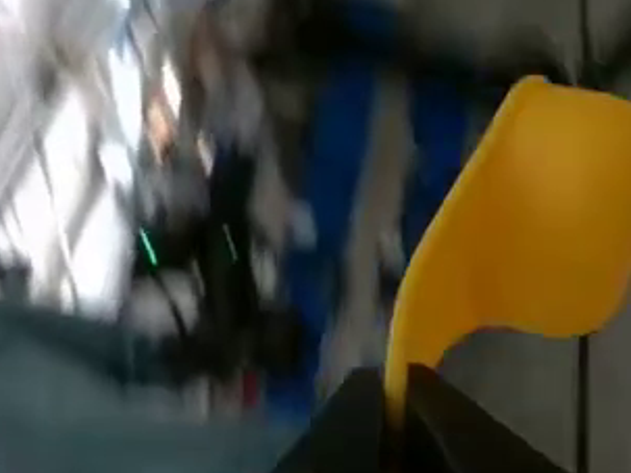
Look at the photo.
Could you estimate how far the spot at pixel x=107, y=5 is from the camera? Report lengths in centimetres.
It's roughly 344.9cm from the lens.
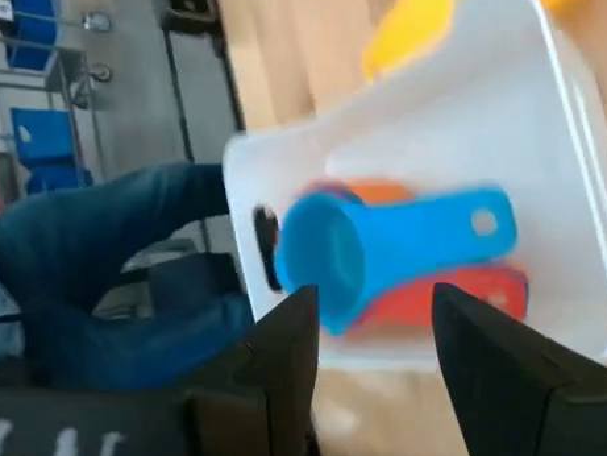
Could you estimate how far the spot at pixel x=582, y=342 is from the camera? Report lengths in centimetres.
It's roughly 18.6cm from the lens.
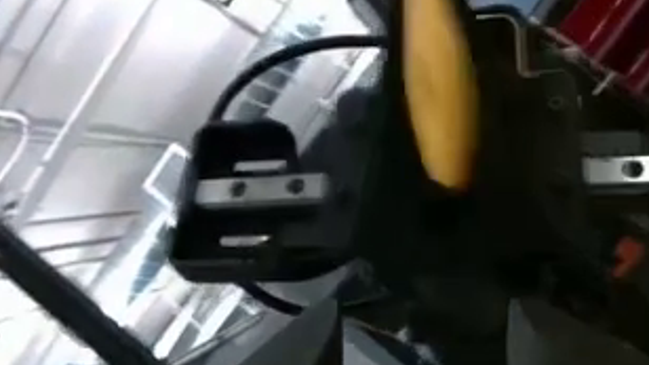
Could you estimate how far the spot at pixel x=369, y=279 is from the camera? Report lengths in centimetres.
It's roughly 19.5cm from the lens.
